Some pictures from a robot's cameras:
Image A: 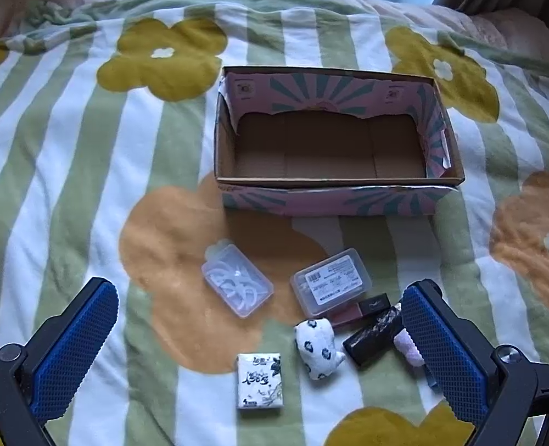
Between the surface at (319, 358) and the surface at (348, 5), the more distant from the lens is the surface at (348, 5).
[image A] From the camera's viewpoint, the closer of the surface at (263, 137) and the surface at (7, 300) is the surface at (7, 300).
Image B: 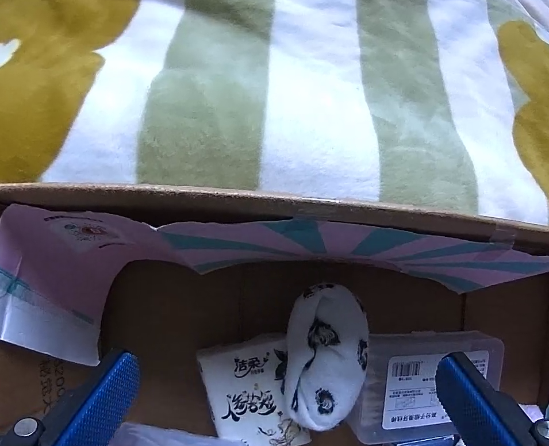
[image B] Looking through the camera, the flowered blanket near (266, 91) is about 0.210 metres away.
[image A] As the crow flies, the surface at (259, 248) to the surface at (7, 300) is 0.361 metres.
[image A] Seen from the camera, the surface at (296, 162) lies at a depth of 0.490 metres.
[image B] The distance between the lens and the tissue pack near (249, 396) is 0.155 metres.
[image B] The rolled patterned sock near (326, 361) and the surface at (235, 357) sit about 0.044 metres from each other.
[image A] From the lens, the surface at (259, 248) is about 0.440 metres away.
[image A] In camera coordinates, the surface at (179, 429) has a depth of 0.305 metres.
